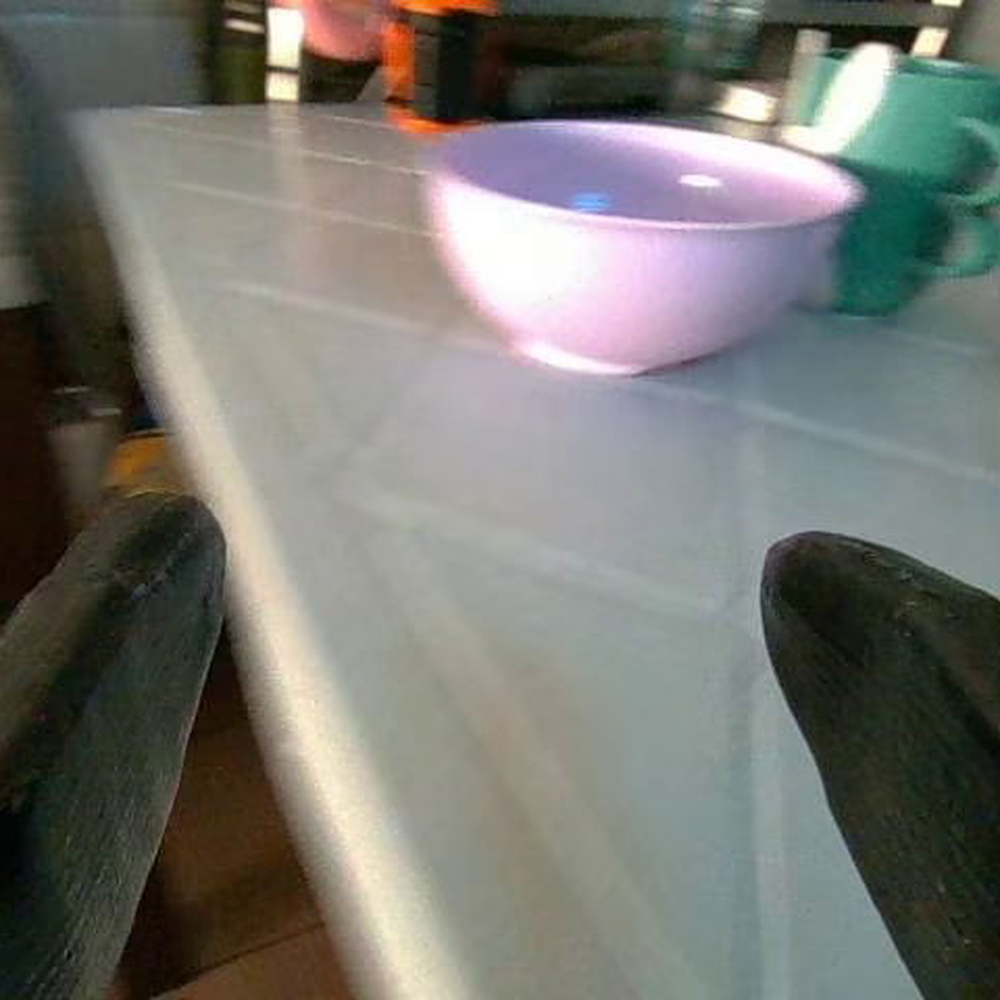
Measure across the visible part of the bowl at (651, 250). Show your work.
Actual size ≈ 13.0 cm
Edges: (435, 239), (827, 259)
Apparent size = √((827 - 435)² + (259 - 239)²) = 393 px
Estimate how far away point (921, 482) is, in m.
0.250
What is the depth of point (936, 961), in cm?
6.8
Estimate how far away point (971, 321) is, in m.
0.367
